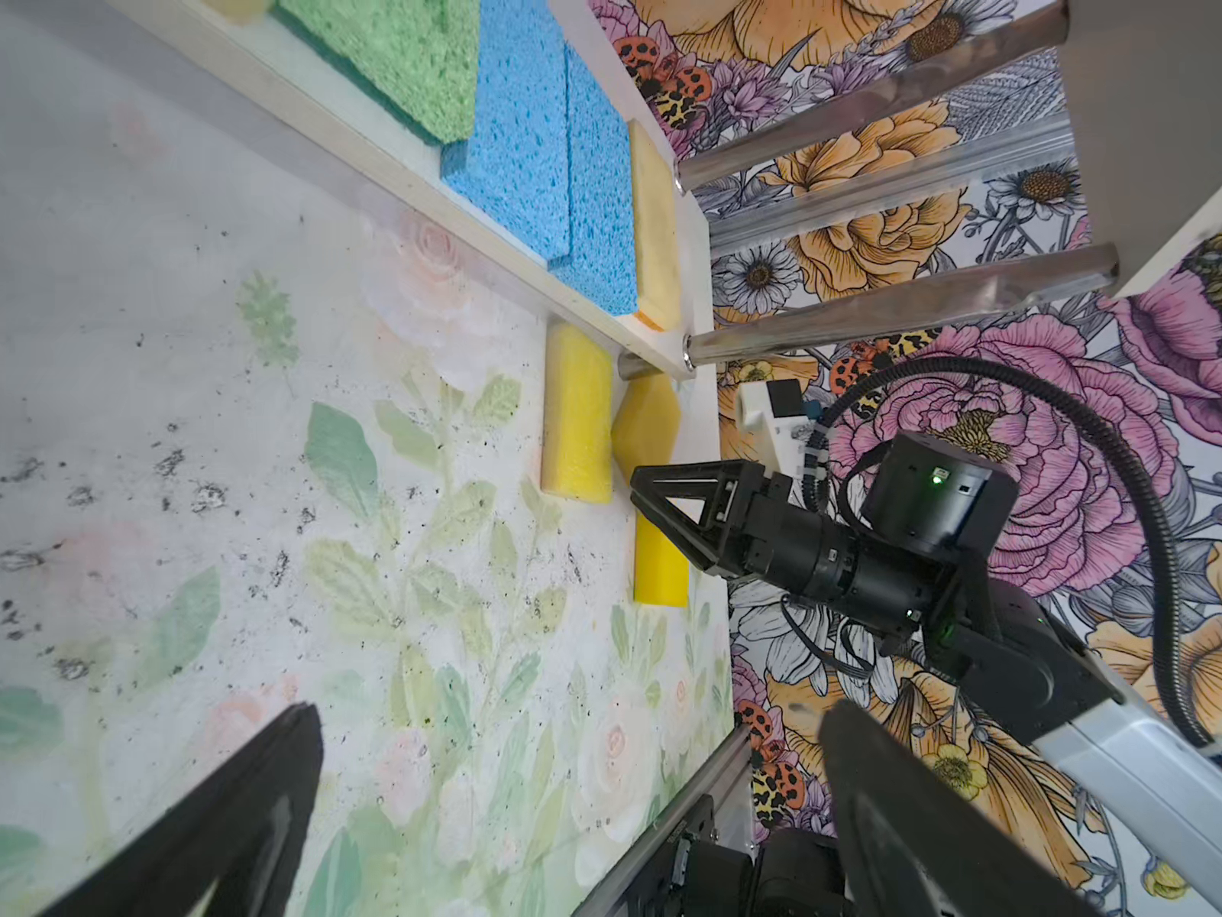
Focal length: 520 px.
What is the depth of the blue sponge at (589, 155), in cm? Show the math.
Actual size ≈ 12.4 cm
Edge pixels: (587, 70), (593, 302)
Size in pixels = √((593 - 587)² + (302 - 70)²) = 232 px
Distance from the camera = focal length × actual size / size in pixels = 520 × 12.4 / 232 = 27.8 cm
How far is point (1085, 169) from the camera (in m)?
0.336
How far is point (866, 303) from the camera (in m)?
0.377
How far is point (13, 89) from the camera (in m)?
0.148
